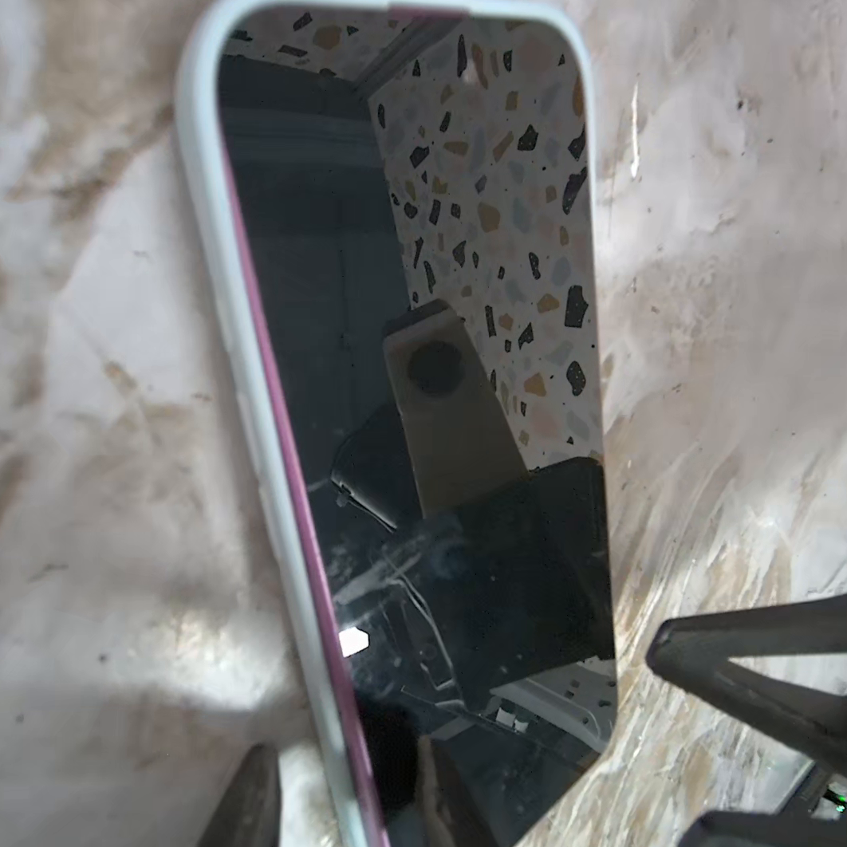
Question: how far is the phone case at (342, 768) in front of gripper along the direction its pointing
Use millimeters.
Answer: Looks like 6 millimeters.

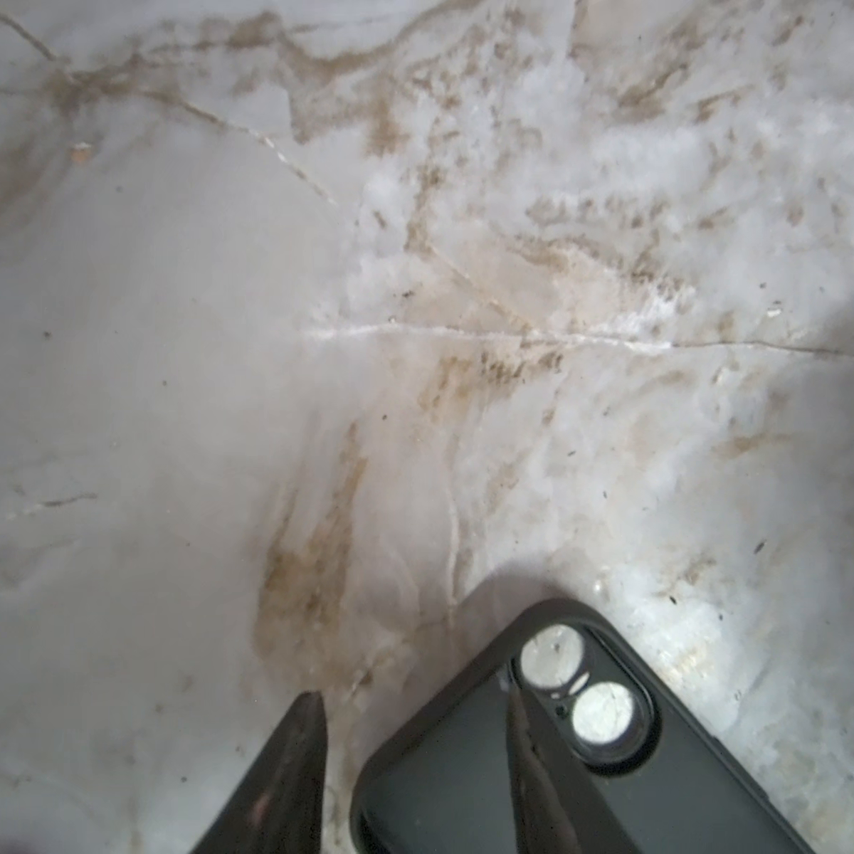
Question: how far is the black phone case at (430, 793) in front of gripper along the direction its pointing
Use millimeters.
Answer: Looks like 7 millimeters.

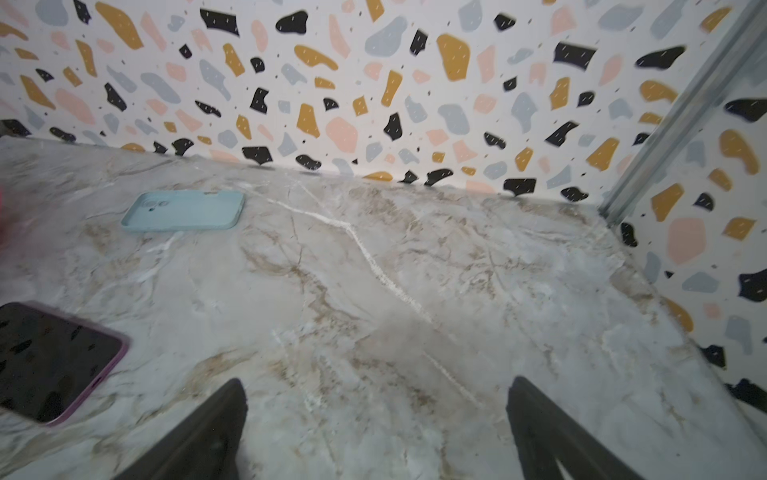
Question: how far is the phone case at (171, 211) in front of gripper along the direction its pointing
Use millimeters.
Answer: Looks like 315 millimeters.

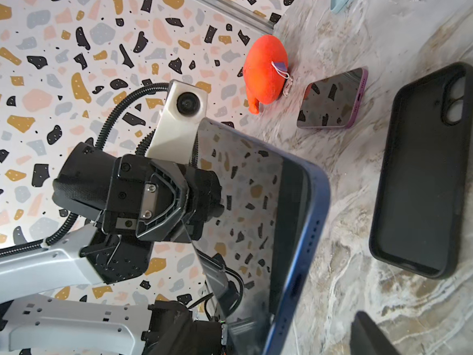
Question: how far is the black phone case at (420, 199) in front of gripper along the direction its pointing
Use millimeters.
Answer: Looks like 121 millimeters.

